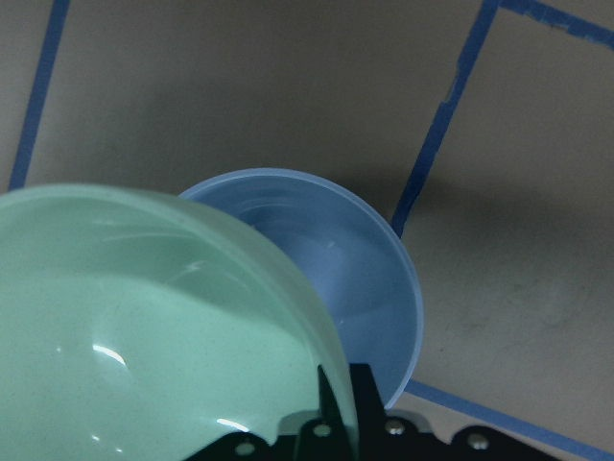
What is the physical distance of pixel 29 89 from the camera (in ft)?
0.89

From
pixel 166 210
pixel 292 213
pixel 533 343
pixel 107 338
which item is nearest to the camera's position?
pixel 166 210

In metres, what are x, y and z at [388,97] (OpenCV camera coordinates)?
(0.046, -0.080, 0.263)

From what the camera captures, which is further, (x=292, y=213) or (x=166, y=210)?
(x=292, y=213)

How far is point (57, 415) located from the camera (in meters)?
0.17

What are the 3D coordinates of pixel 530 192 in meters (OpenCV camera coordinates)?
(0.133, -0.024, 0.269)

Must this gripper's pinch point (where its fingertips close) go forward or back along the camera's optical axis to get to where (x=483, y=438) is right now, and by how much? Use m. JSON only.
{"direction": "back", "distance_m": 0.056}

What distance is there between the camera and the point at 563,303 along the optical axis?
0.28 meters

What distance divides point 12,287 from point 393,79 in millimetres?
216

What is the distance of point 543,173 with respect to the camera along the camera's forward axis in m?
0.27

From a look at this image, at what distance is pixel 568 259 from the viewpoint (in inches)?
10.84

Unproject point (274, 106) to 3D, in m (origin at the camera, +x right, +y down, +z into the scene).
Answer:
(-0.021, -0.076, 0.267)

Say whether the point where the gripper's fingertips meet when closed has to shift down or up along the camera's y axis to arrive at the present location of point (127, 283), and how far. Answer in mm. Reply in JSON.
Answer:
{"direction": "up", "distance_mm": 38}

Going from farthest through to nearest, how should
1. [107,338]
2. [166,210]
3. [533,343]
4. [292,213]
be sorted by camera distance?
[533,343] > [292,213] > [107,338] > [166,210]

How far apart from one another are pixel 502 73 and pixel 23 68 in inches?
11.29

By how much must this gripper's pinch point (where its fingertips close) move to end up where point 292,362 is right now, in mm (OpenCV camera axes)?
(-19, -9, 6)

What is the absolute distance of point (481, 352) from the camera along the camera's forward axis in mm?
289

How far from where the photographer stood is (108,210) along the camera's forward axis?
15.5 centimetres

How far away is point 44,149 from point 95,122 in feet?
0.12

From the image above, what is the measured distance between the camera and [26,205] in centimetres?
14.3

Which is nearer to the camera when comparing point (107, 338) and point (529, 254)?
point (107, 338)

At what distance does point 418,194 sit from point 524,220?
0.218 ft

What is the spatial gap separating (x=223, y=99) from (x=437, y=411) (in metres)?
0.24

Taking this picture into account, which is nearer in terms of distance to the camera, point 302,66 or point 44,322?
point 44,322

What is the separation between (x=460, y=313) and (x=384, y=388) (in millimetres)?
87

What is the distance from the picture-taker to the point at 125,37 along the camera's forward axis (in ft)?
0.87

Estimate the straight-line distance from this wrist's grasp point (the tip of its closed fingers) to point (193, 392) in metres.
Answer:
0.06
